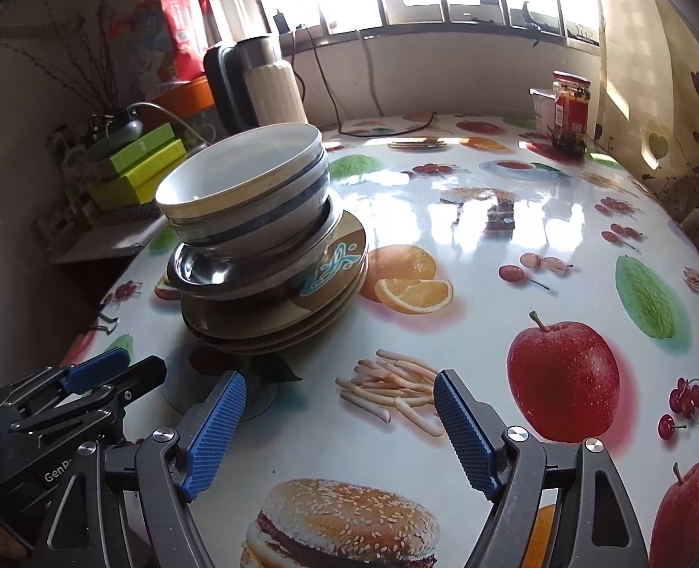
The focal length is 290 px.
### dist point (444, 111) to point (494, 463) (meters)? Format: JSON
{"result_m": 0.695}

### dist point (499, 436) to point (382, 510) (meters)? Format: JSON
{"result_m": 0.076}

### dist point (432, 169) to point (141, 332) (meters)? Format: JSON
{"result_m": 0.376}

